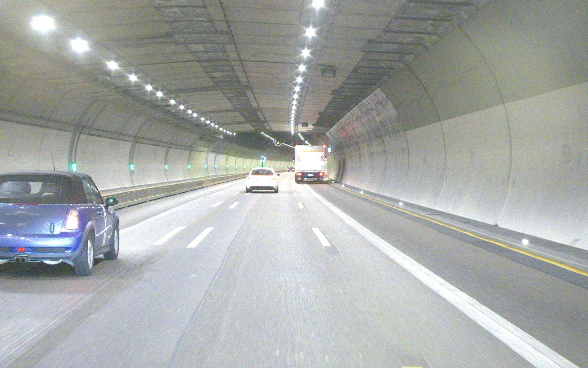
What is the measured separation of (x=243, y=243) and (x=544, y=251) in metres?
5.60

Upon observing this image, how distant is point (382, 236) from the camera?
2246cm

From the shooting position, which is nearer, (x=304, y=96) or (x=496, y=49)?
(x=496, y=49)

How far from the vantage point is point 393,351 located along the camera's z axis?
8622mm

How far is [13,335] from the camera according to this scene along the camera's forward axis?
9399 mm

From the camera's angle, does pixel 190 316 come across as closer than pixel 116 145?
Yes

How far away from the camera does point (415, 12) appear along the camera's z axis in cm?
2439

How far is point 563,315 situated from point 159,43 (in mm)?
22756

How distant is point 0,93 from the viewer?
115 ft

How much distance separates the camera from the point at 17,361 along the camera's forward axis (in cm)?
816

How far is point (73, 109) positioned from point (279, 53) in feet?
48.7

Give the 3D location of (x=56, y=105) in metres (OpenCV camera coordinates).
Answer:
(-9.73, -3.05, 43.38)

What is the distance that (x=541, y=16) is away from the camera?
19.8 m

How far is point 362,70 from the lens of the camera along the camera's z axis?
39.8 m

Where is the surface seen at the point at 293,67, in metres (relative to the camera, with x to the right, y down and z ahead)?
(0.07, -4.29, 40.08)

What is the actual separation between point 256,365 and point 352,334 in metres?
1.63

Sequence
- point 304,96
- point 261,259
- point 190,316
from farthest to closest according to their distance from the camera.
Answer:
point 304,96 → point 261,259 → point 190,316

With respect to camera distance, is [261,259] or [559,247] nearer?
[261,259]

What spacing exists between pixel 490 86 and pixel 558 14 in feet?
26.5

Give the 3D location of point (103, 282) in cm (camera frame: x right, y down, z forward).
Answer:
(-243, 131, 1356)

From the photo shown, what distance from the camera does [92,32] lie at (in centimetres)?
2845

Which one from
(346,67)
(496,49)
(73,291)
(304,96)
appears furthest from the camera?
(304,96)

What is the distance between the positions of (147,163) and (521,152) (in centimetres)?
5226
